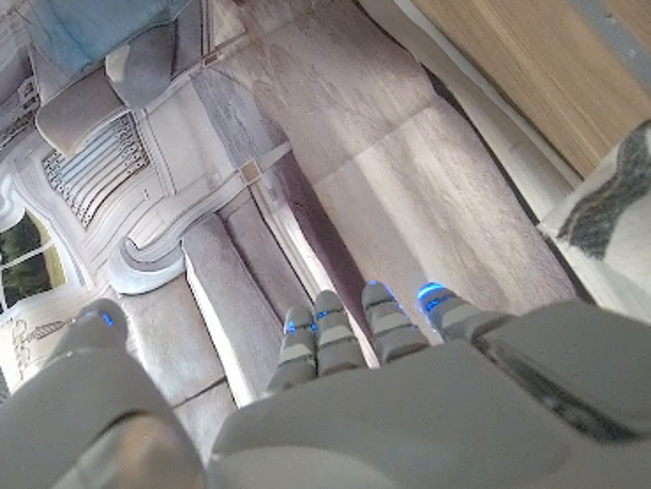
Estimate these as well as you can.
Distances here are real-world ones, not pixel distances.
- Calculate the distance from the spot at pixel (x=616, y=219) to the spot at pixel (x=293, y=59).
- Around 42.0 cm.
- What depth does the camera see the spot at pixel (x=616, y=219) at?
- Around 21.2 cm.
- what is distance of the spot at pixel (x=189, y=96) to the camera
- Around 54.5 cm.
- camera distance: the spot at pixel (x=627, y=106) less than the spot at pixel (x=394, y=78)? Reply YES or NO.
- YES.
